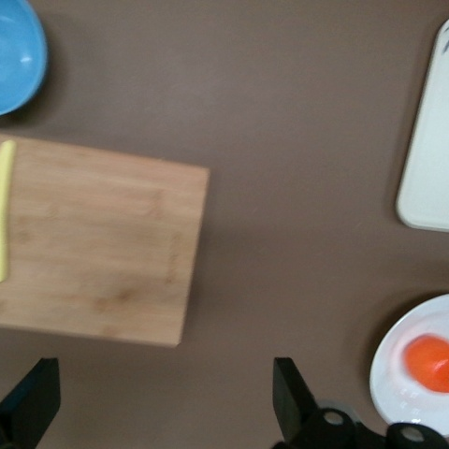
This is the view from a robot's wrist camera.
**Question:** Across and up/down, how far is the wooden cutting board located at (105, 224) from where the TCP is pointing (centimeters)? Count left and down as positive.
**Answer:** [9.3, -4.3]

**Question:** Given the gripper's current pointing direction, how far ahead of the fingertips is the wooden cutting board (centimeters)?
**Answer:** 28.2

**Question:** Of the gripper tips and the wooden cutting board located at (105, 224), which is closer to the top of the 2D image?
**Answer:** the wooden cutting board located at (105, 224)

